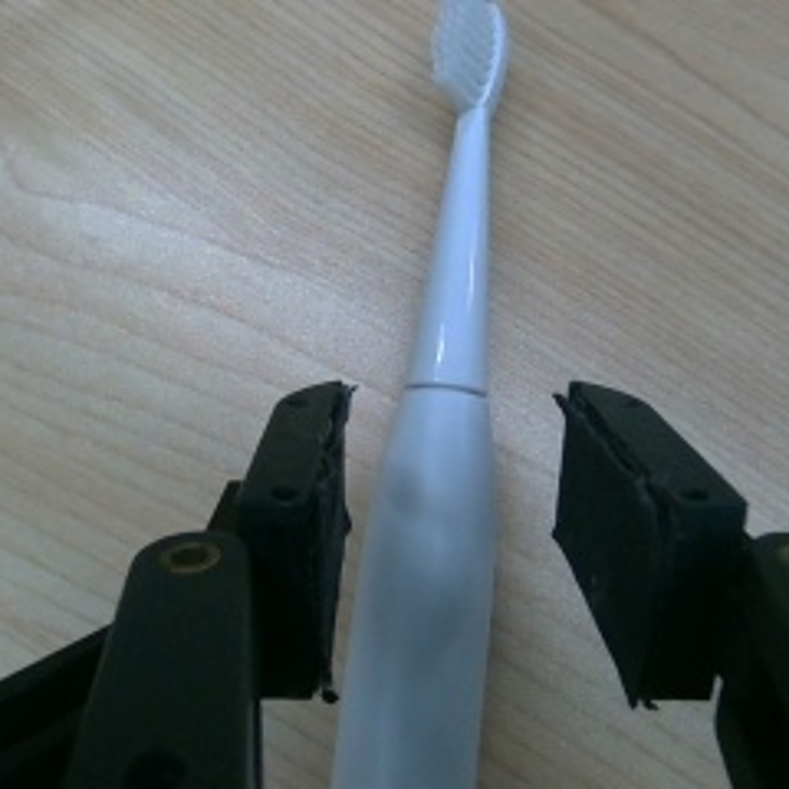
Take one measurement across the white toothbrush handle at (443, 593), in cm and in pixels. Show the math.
Real size ≈ 2.1 cm
Edges: (358, 584), (492, 599)
Size in the image = √((492 − 358)² + (599 − 584)²) = 135 px
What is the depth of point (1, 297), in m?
0.15
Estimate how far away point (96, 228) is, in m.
0.15
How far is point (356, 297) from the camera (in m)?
0.15
